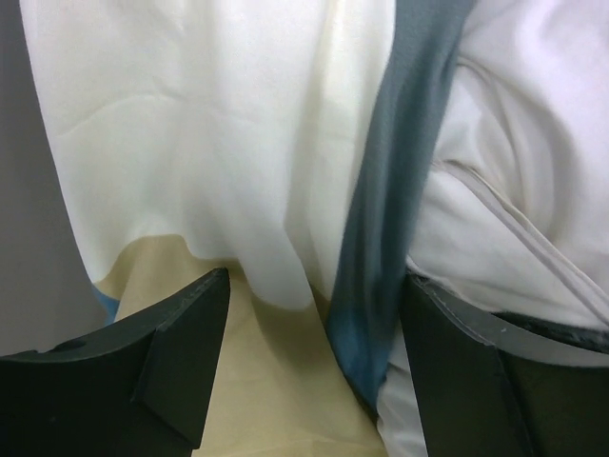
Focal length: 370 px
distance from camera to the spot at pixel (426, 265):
126 mm.
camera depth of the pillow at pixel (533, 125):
108 mm.
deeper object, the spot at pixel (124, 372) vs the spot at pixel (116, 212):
The spot at pixel (116, 212).
